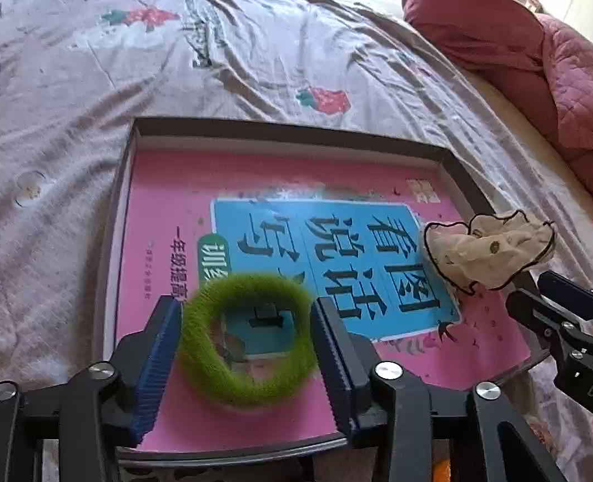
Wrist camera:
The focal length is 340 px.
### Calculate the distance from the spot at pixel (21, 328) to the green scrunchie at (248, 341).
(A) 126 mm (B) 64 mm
(A)

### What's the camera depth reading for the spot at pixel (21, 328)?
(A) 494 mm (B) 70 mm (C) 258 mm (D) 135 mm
(D)

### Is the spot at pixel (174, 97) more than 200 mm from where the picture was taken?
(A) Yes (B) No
(A)

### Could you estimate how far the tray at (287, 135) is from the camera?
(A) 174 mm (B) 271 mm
(B)

